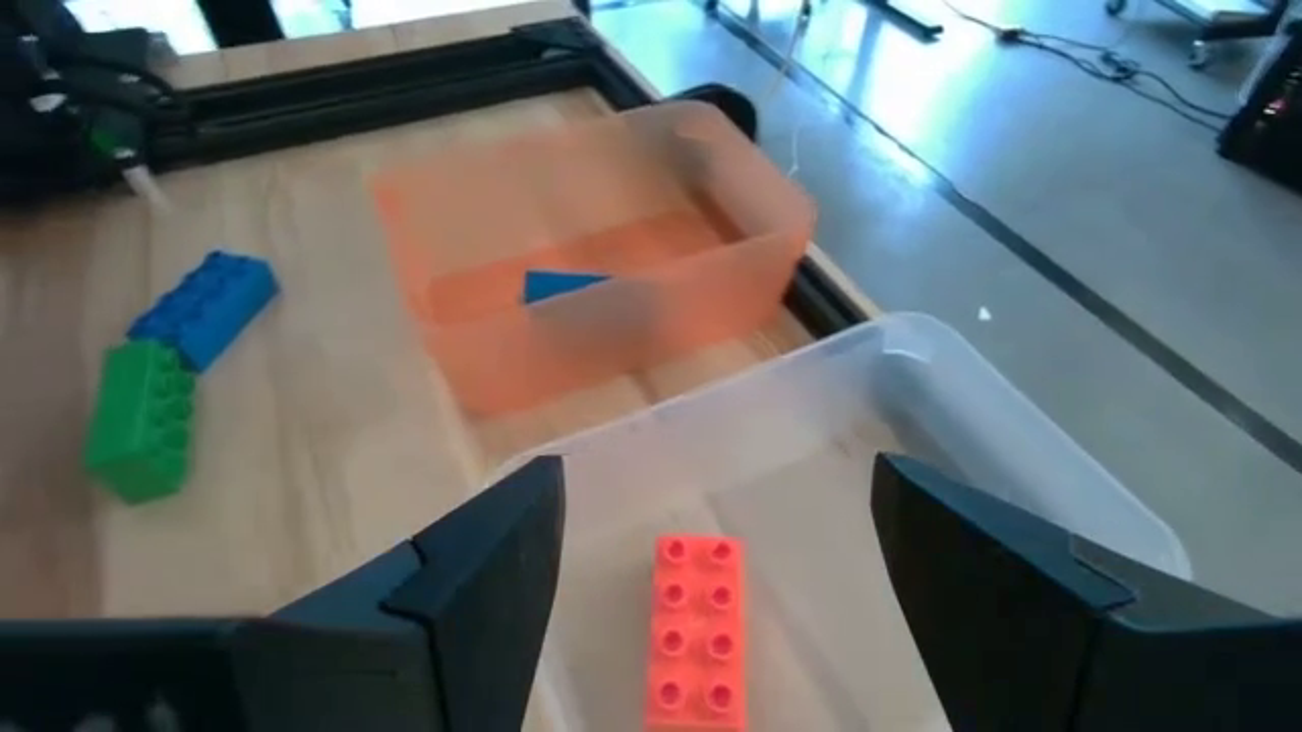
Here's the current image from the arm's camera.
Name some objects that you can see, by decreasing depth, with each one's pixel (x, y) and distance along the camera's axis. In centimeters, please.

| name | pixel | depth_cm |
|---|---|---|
| orange plastic bin | [700, 240] | 38.2 |
| blue toy brick | [222, 293] | 32.3 |
| blue toy brick | [540, 285] | 31.1 |
| clear plastic bin | [776, 456] | 28.6 |
| green toy brick | [139, 436] | 25.4 |
| red toy brick | [696, 647] | 21.6 |

